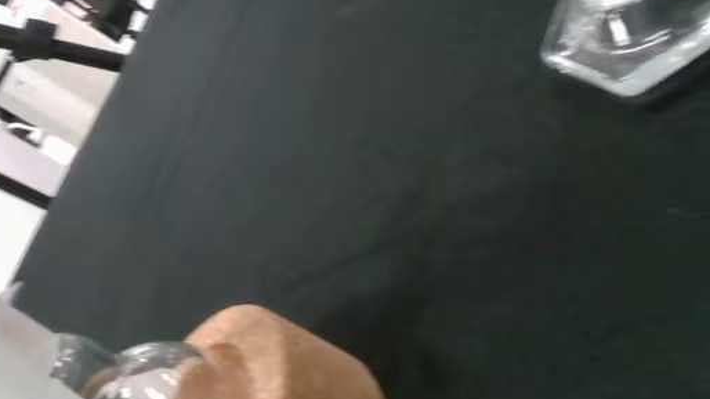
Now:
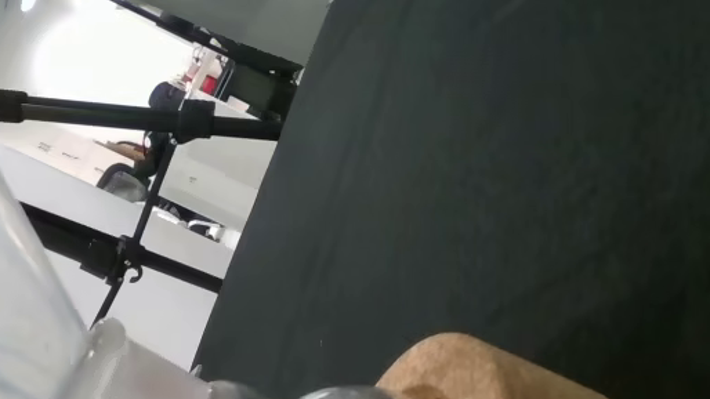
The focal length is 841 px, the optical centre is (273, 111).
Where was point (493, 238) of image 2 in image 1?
[300, 218]
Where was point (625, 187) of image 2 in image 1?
[402, 199]
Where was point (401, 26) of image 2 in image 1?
out of view
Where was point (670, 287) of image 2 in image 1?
[418, 286]
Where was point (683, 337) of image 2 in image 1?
[419, 325]
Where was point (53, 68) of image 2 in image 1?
out of view
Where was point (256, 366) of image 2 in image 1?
[74, 291]
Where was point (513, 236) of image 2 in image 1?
[315, 220]
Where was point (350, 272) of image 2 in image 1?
[174, 221]
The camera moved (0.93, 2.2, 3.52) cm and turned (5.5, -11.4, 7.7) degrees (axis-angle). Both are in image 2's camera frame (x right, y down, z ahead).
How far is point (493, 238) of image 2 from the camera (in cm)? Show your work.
Same point in image 1: (300, 218)
Lens distortion: small
Corrected for the turn = (300, 218) rotated by (-5.5, 11.4, -7.7) degrees = (493, 289)
Disparity in y = 289 - 238 = 51 px
Pixels from centre = 289 - 111 = 178 px
Depth = (focal length * move down - pixels from centre * move ahead) / disparity = (841 * 2.2 - 178 * 3.52) / 51 = (1850.2 - 626.56) / 51 = 1223.64 / 51 = 24.0 cm
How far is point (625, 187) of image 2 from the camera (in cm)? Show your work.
Same point in image 1: (402, 199)
Lens distortion: small
Corrected for the turn = (402, 199) rotated by (-5.5, 11.4, -7.7) degrees = (601, 258)
Disparity in y = 258 - 187 = 71 px
Pixels from centre = 258 - 111 = 147 px
Depth = (focal length * move down - pixels from centre * move ahead) / disparity = (841 * 2.2 - 147 * 3.52) / 71 = (1850.2 - 517.44) / 71 = 1332.76 / 71 = 18.8 cm
